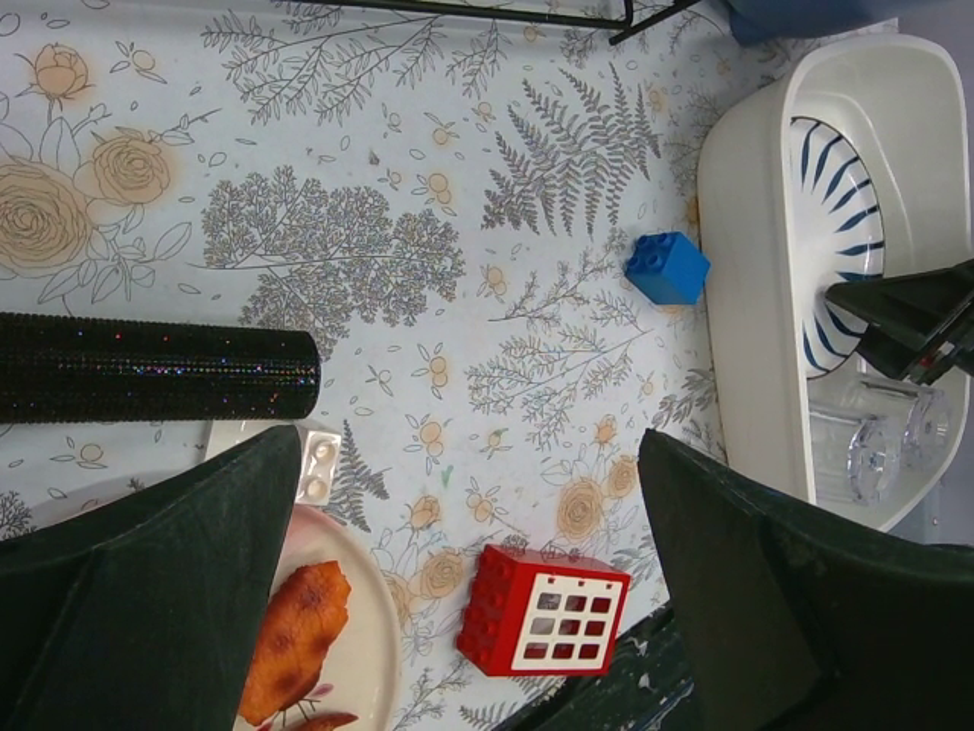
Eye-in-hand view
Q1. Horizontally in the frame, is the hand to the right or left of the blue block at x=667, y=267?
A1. Left

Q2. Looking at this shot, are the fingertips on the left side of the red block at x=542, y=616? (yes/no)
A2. Yes

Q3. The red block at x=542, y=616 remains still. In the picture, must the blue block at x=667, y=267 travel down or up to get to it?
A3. Down

